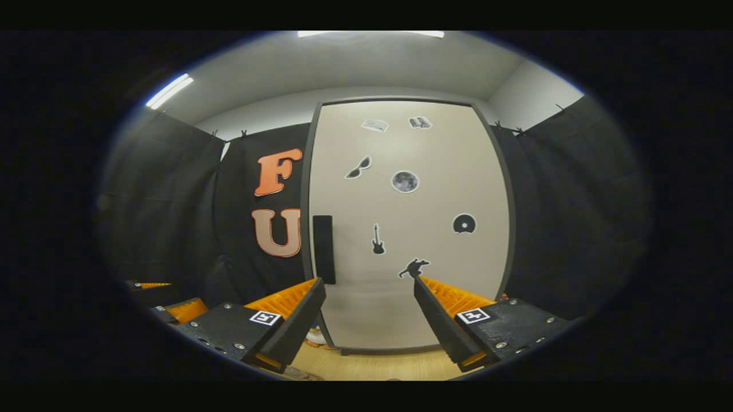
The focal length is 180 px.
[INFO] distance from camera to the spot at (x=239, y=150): 82.2 centimeters
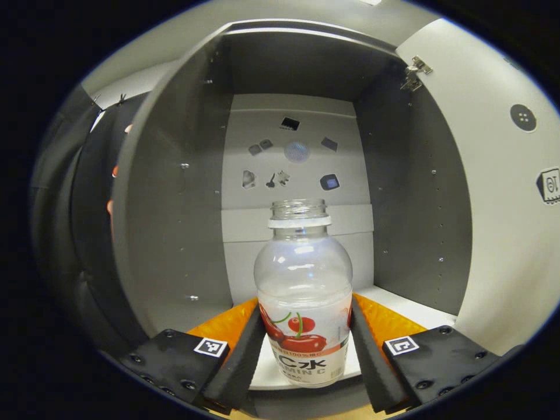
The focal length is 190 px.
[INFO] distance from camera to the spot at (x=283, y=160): 58.5 centimeters
